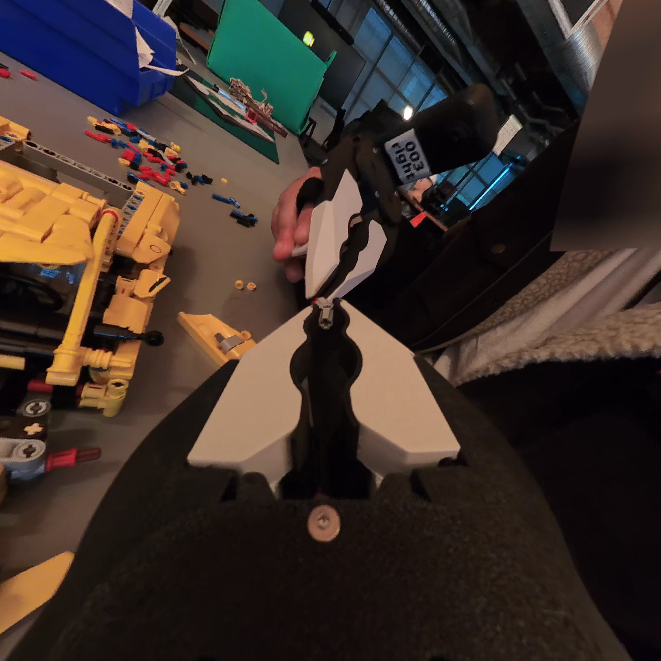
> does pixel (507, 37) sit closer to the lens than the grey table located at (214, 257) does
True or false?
false
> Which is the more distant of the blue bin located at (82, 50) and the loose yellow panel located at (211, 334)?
the blue bin
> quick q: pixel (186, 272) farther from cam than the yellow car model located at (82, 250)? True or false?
true
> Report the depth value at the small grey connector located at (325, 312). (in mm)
about 133 mm
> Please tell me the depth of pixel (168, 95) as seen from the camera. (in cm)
about 54.0 cm
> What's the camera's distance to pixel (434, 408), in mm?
about 77 mm
